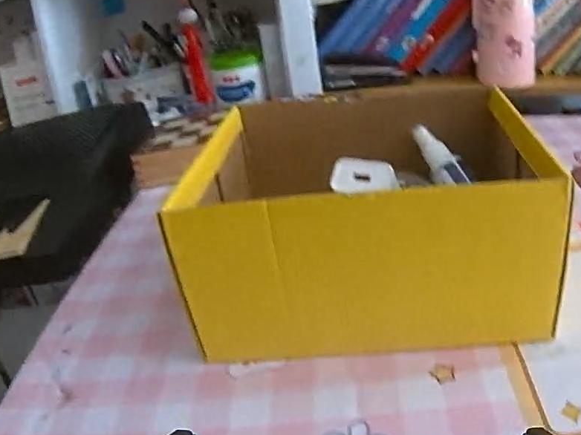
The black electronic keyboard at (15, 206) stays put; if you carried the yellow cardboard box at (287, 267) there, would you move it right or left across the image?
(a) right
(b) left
(b) left
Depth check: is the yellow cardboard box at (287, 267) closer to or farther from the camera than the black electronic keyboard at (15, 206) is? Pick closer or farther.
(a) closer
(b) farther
(a) closer
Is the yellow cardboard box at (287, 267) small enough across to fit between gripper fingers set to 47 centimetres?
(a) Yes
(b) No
(a) Yes
